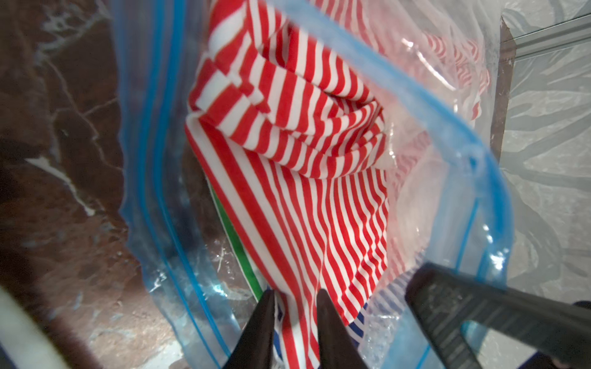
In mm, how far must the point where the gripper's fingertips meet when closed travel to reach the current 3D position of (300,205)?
55

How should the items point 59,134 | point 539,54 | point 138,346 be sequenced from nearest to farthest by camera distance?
point 59,134
point 138,346
point 539,54

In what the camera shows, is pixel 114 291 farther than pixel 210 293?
No

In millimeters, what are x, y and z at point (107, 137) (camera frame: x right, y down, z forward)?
(-79, -18, 88)

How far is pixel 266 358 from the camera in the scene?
0.227 feet

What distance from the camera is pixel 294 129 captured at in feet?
0.384

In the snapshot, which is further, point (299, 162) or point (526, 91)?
point (526, 91)

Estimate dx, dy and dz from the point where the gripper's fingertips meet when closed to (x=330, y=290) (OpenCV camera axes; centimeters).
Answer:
(2.8, 2.7, 6.4)

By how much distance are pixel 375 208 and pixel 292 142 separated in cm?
10.8

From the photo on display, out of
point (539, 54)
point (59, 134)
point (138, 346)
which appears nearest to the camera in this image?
point (59, 134)

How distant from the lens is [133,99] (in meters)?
0.091

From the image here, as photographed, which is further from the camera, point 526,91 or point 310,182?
point 526,91

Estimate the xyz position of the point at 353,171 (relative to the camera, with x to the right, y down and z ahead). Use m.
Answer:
(0.045, -0.009, 0.159)

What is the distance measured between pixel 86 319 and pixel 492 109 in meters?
0.543

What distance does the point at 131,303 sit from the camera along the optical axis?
3.84 inches

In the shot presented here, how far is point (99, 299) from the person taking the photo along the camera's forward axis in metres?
0.091

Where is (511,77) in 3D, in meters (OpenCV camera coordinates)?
(0.427, -0.195, 0.406)

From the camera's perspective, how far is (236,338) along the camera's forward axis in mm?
130

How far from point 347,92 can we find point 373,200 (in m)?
0.091

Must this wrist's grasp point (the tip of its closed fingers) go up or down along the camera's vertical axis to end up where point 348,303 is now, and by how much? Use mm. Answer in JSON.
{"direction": "down", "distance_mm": 41}

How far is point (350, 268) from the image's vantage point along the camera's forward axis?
0.172m

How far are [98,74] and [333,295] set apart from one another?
0.183 m

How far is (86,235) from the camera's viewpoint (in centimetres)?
8.7

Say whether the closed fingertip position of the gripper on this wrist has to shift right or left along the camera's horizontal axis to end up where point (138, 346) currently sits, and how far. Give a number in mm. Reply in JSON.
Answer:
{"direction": "left", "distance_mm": 76}

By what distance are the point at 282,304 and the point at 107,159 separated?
0.104m

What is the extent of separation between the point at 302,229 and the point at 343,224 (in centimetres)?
4.4

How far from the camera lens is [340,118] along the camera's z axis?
13.7 centimetres
